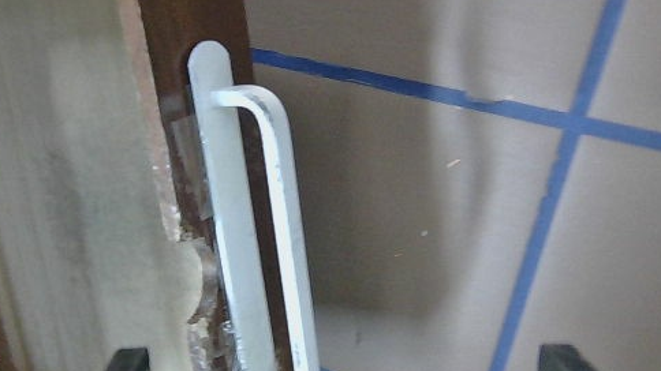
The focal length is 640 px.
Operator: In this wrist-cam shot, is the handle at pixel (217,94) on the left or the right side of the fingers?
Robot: left
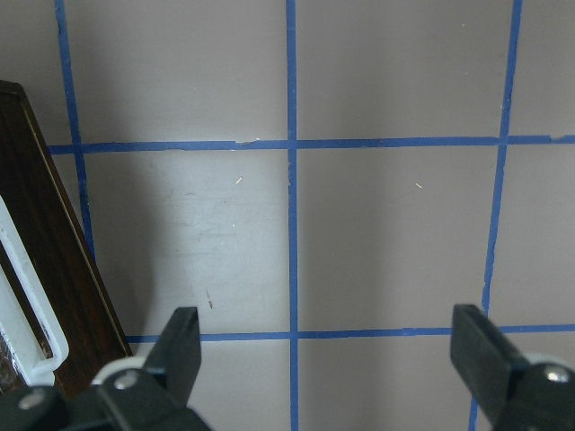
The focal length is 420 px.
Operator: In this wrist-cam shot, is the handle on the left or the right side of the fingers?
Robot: left
